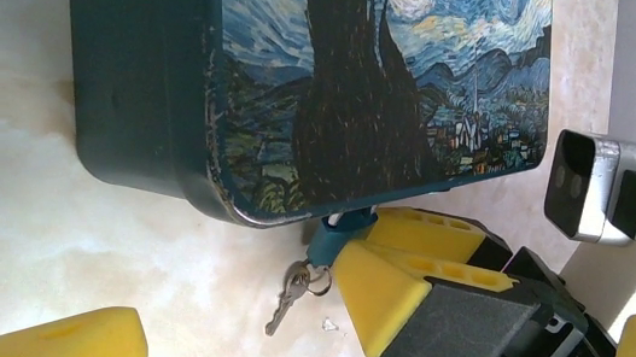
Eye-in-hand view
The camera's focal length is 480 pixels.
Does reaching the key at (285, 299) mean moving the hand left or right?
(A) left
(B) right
A
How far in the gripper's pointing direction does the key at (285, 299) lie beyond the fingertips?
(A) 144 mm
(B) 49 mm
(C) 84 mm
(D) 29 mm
C
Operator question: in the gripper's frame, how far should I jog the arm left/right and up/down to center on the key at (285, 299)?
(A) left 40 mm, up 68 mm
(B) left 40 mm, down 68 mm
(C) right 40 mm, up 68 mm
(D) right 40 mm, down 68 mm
B
